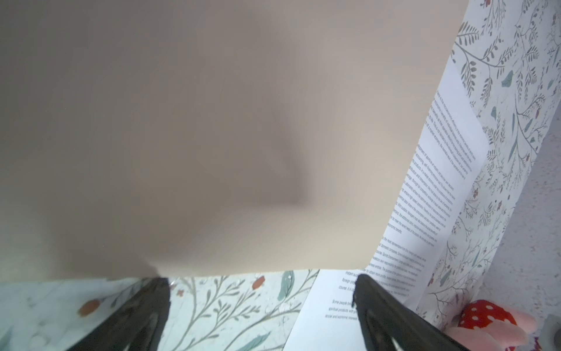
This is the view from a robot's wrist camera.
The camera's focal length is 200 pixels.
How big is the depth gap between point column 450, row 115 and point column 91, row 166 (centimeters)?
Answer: 11.9 centimeters
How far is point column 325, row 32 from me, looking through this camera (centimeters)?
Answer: 10.4 centimeters
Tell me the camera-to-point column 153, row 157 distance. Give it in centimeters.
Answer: 8.0 centimeters
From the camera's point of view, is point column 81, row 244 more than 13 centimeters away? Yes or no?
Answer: no
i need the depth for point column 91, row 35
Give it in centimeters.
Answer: 6.4 centimeters
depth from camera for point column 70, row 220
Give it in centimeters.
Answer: 7.2 centimeters
